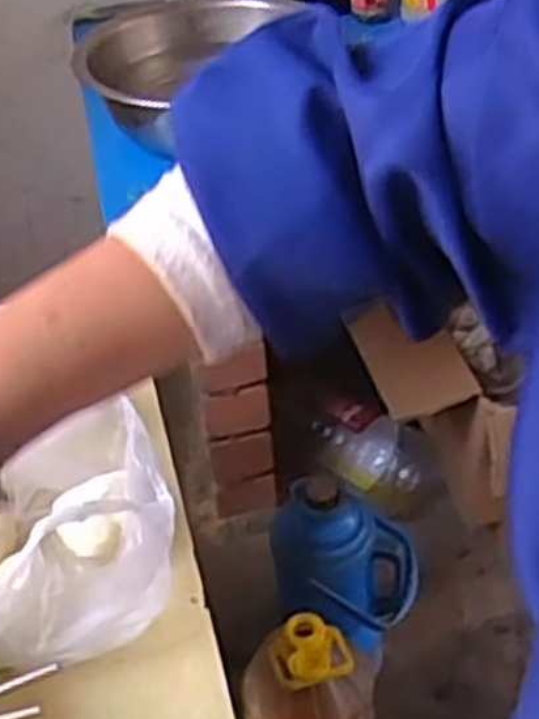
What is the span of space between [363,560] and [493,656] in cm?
30.1

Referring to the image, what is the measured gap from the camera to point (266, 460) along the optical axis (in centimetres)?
166.0

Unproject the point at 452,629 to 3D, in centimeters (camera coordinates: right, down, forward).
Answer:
(26.9, 39.1, 155.0)

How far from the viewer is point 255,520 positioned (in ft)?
5.592

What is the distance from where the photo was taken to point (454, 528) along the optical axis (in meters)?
1.748

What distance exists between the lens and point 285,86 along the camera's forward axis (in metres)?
0.414

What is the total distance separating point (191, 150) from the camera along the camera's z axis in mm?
413

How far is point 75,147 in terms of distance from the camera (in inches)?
69.43

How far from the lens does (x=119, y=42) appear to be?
4.341 ft

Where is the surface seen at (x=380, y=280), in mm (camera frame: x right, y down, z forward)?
(46, -33, 420)

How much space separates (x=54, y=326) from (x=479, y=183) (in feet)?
0.556

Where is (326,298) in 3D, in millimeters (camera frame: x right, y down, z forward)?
(23, -25, 419)

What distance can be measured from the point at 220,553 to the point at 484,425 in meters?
0.502

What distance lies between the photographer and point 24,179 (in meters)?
1.750

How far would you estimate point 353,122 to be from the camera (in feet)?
1.283

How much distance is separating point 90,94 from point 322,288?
2.947 ft
